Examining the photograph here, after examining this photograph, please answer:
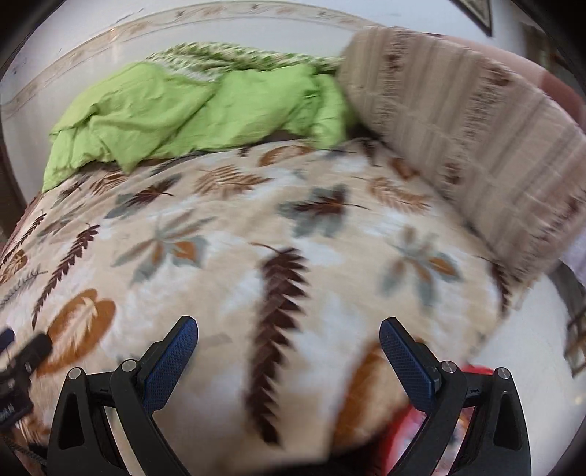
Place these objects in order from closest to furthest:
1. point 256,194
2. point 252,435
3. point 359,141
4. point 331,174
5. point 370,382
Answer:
1. point 252,435
2. point 370,382
3. point 256,194
4. point 331,174
5. point 359,141

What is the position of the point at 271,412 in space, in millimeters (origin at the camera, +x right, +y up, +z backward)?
(-15, -142, -163)

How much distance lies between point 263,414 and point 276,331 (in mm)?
85

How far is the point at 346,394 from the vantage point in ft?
0.573

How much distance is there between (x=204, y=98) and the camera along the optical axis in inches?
19.50

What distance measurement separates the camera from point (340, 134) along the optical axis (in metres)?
0.565

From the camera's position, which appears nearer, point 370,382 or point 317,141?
point 370,382

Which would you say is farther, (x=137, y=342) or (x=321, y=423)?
(x=137, y=342)

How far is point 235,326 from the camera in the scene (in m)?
0.217

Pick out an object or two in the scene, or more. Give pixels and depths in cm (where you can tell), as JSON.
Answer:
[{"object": "striped bolster", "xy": [469, 136]}, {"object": "green quilt", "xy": [190, 110], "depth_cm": 48.5}]

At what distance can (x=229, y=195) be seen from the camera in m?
0.392

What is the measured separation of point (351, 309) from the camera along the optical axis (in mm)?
234

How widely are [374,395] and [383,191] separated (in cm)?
38.8

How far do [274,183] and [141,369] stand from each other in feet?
1.312

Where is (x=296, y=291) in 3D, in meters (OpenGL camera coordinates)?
(0.009, -0.043, -0.251)

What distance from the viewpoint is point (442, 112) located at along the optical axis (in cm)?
32.6

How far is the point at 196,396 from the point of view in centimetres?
16.3

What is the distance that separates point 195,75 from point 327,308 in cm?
68.7
